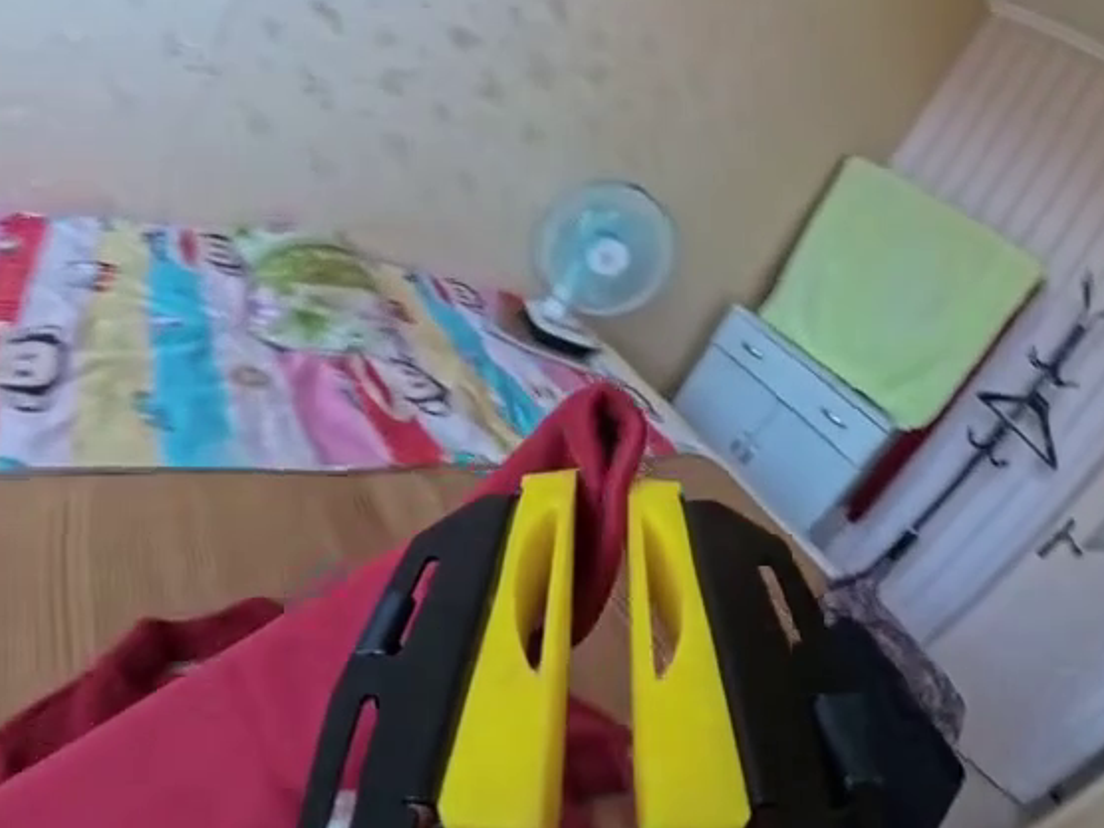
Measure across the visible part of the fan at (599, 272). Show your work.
Actual span ≈ 37.3 cm
Endpoints: (545, 218), (635, 308)
Span in pixels = √((635 - 545)² + (308 - 218)²) = 127 px
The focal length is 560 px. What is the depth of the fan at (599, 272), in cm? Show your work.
Depth = focal length × actual span / span in pixels = 560 × 37.3 / 127 = 164.5 cm
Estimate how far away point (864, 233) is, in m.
2.276
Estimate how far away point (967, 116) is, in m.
2.137
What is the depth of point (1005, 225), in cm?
210.0
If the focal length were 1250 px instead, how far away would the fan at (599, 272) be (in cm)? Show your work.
Depth = focal length × actual span / span in pixels = 1250 × 37.3 / 127 = 367.1 cm
